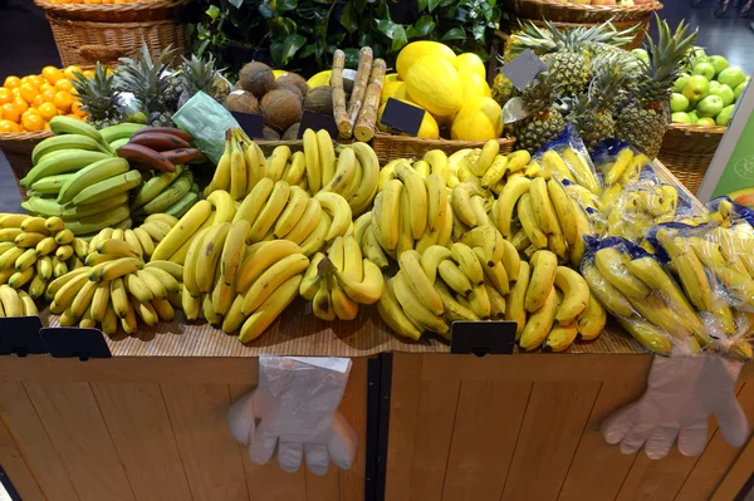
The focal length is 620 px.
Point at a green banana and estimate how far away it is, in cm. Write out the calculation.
Position in the image: (62, 163)
Edges: (20, 181), (111, 155)
Span in the image = √((111 − 20)² + (181 − 155)²) = 95 px
Real span ≈ 18.6 cm
Distance from the camera = focal length × real span ÷ span in the image = 620 × 18.6 ÷ 95 = 121.4 cm
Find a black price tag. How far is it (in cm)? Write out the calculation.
Position in the image: (76, 343)
Edges: (42, 338), (108, 348)
Span in the image = √((108 − 42)² + (348 − 338)²) = 67 px
Real span ≈ 11.3 cm
Distance from the camera = focal length × real span ÷ span in the image = 620 × 11.3 ÷ 67 = 104.6 cm
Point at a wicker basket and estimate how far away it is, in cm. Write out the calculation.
Position in the image: (424, 146)
Edges: (372, 147), (514, 141)
Span in the image = √((514 − 372)² + (147 − 141)²) = 142 px
Real span ≈ 36.7 cm
Distance from the camera = focal length × real span ÷ span in the image = 620 × 36.7 ÷ 142 = 160.2 cm
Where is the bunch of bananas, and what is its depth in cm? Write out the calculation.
Position in the image: (240, 279)
Edges: (184, 280), (302, 276)
Span in the image = √((302 − 184)² + (280 − 276)²) = 118 px
Real span ≈ 20.4 cm
Distance from the camera = focal length × real span ÷ span in the image = 620 × 20.4 ÷ 118 = 107.2 cm
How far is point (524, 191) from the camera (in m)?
1.217
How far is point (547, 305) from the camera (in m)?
1.091
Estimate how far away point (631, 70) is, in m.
1.724
